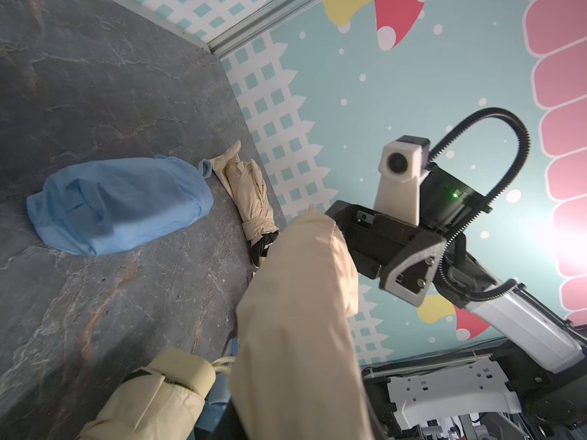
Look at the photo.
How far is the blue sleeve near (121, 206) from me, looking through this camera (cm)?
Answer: about 17.7 centimetres
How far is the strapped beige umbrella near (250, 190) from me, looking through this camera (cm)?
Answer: about 41.8 centimetres
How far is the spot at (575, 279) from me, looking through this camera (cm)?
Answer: about 63.1 centimetres
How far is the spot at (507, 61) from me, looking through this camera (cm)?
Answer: about 51.3 centimetres
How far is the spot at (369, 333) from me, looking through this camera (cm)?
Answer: about 80.3 centimetres
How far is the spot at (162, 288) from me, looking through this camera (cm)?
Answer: about 24.9 centimetres
